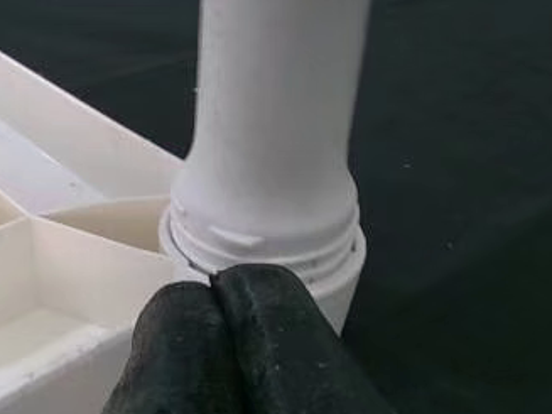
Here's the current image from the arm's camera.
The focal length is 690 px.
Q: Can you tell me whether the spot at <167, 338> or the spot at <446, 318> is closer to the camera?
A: The spot at <167, 338>, by the look of it.
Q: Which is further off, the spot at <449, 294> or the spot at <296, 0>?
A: The spot at <449, 294>, it's more distant.
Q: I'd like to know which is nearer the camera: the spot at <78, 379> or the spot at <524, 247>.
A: The spot at <78, 379> is nearer.
